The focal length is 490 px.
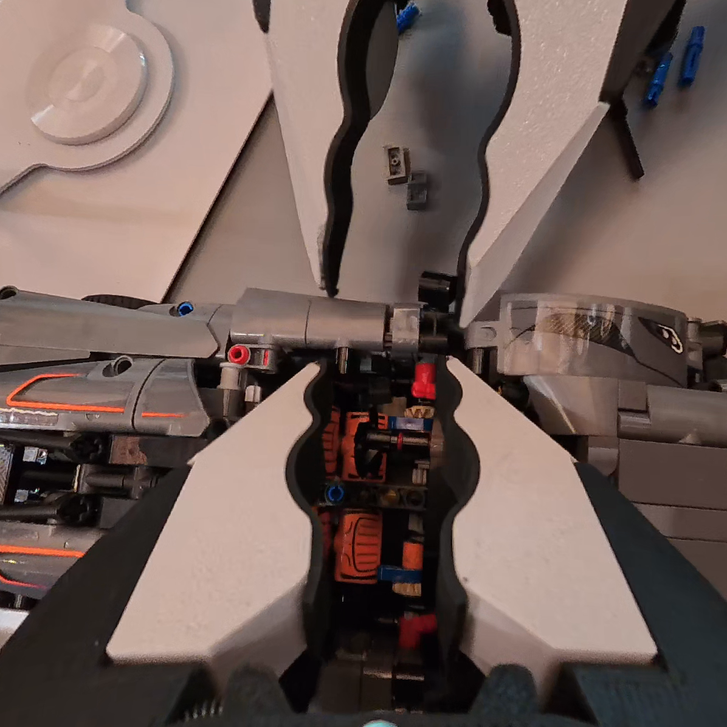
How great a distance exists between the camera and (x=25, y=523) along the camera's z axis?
0.132 metres

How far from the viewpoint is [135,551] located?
7.5 cm

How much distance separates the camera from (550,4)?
0.347ft

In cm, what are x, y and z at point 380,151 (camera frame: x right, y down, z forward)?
(0.8, -8.9, 22.5)

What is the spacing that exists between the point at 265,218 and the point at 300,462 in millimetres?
156

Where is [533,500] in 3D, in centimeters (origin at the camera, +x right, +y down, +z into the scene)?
(3.0, 2.4, 8.1)

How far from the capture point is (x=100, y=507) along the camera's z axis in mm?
132

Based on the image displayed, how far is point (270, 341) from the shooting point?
15.2 centimetres

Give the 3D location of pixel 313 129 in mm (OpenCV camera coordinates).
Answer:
(-12, -57, 130)

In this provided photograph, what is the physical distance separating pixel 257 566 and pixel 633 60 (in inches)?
4.74

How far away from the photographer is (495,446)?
0.312ft

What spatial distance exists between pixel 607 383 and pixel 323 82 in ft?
0.340

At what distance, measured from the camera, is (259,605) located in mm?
65

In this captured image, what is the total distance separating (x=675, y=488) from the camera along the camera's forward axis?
11.9cm

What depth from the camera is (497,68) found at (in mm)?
225
